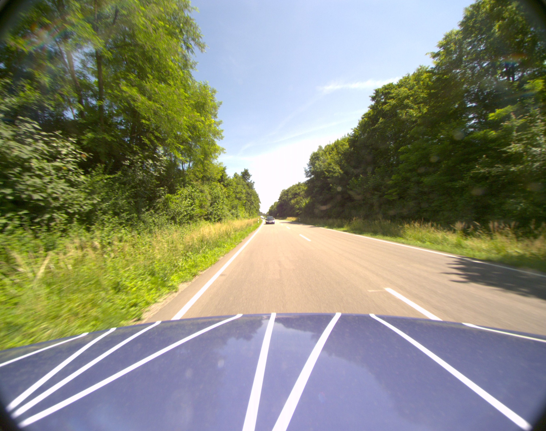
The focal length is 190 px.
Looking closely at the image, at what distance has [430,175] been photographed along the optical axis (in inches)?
645

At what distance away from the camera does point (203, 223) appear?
16952 millimetres

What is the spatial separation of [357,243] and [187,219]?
413 inches

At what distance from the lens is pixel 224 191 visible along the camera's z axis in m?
23.0

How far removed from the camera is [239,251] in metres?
9.42

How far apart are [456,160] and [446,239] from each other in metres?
7.10

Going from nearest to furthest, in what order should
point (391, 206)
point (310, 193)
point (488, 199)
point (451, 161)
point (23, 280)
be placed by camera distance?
point (23, 280) → point (488, 199) → point (451, 161) → point (391, 206) → point (310, 193)

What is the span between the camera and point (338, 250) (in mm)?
8960

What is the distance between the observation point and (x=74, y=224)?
19.3 feet

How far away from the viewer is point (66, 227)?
5.71 m

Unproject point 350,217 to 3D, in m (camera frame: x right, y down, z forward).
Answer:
(10.99, -0.05, 27.45)

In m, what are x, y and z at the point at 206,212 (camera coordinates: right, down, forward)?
(-6.09, -0.49, 17.35)

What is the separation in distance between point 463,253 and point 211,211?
55.9 feet

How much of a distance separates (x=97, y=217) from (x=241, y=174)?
6169 cm

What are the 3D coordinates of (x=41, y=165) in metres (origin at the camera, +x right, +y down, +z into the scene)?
(-6.38, -1.42, 5.26)

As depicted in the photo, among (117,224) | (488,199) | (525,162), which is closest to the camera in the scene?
(117,224)

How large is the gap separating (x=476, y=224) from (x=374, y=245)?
249 inches

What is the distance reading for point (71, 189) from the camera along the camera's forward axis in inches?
261

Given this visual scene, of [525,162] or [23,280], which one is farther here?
[525,162]

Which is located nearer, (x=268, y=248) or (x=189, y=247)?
(x=189, y=247)

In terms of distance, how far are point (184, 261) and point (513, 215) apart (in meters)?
14.4

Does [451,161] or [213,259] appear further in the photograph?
[451,161]

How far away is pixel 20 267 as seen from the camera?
4080 mm
